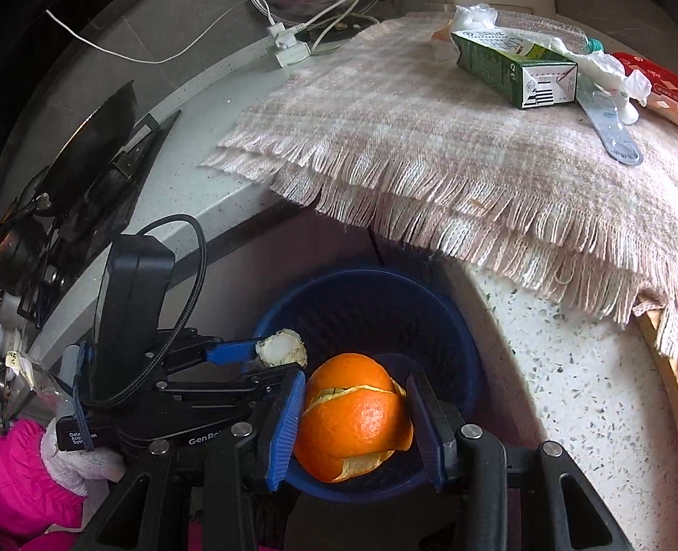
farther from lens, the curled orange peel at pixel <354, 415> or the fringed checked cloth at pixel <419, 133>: The fringed checked cloth.
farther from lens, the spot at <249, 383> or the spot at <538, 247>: The spot at <249, 383>.
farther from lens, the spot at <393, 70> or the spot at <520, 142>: The spot at <393, 70>.
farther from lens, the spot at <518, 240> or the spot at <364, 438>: The spot at <518, 240>.
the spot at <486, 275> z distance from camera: 11.4 cm.
